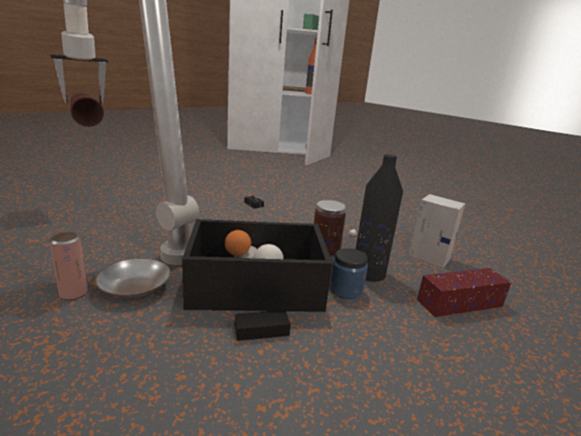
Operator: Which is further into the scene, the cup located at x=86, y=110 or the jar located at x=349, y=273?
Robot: cup
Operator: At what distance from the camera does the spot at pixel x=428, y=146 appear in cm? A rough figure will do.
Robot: 273
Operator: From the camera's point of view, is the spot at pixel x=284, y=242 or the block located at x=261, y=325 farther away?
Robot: spot at pixel x=284, y=242
